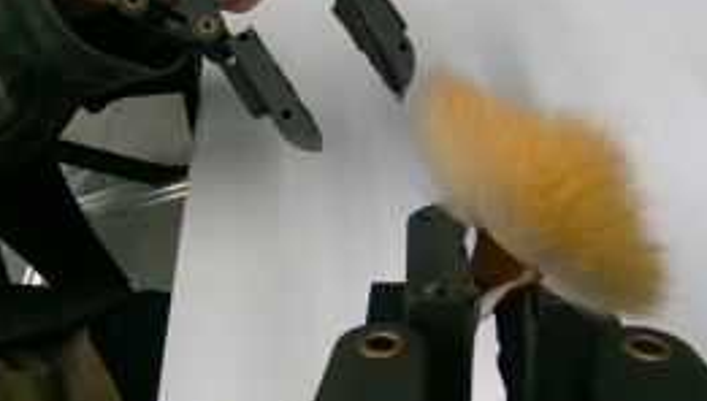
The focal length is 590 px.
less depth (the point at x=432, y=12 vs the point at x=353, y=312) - The point at x=353, y=312.
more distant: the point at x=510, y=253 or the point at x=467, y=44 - The point at x=467, y=44.
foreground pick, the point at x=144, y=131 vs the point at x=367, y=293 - The point at x=367, y=293.
